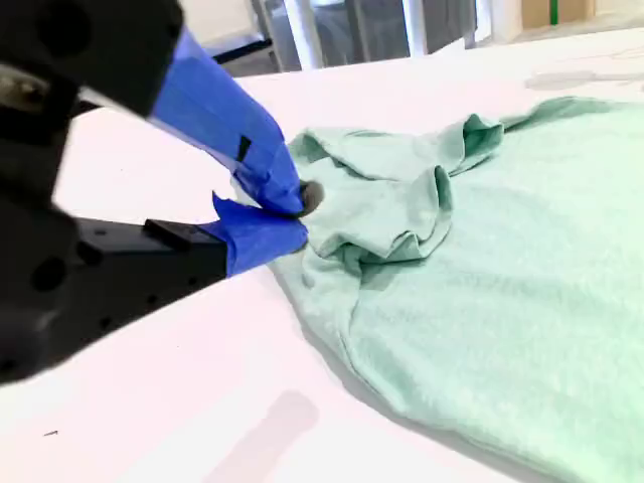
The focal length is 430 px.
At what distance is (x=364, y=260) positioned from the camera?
0.217 metres

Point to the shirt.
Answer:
(503, 262)
